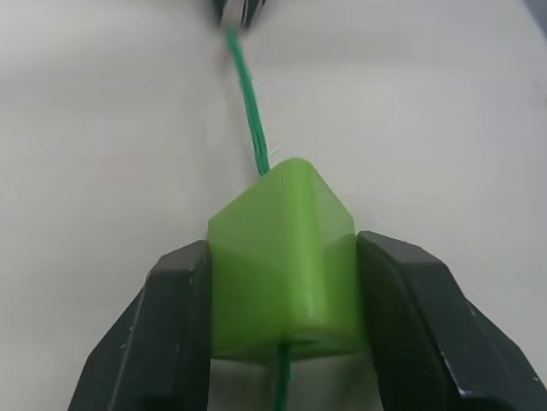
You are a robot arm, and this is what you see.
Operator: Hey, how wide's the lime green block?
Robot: 1 inch.
